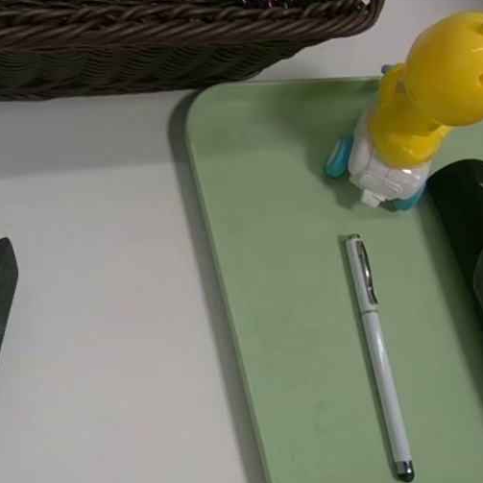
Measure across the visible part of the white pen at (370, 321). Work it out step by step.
Actual size ≈ 13.8 cm
Opposite edges: (352, 235), (406, 482)
Apparent size = √((406 − 352)² + (482 − 235)²) = 253 px
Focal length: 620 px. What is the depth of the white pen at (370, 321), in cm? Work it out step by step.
Distance = focal length × actual size ÷ apparent size = 620 × 13.8 ÷ 253 = 33.8 cm
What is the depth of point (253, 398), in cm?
31.2
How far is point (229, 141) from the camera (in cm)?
37.1
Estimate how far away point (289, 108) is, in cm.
38.9
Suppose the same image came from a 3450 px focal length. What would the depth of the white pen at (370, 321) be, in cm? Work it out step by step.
Distance = focal length × actual size ÷ apparent size = 3450 × 13.8 ÷ 253 = 188.2 cm
